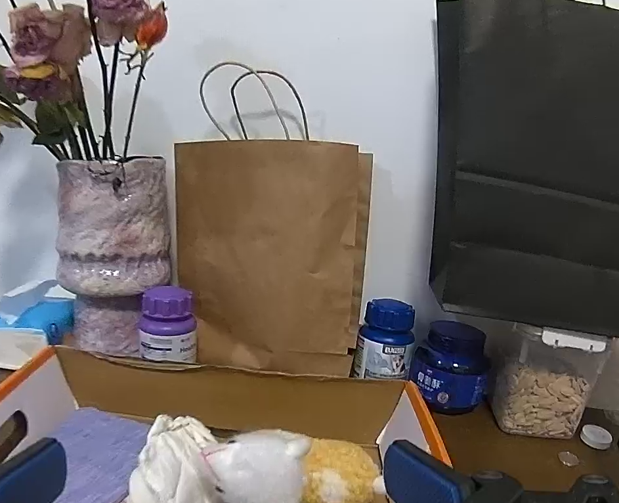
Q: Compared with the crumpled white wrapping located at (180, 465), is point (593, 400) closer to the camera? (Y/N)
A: N.
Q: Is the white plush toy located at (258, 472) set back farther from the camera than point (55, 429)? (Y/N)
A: N.
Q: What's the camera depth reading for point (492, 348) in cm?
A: 51.8 centimetres.
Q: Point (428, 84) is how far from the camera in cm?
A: 52.0 centimetres.
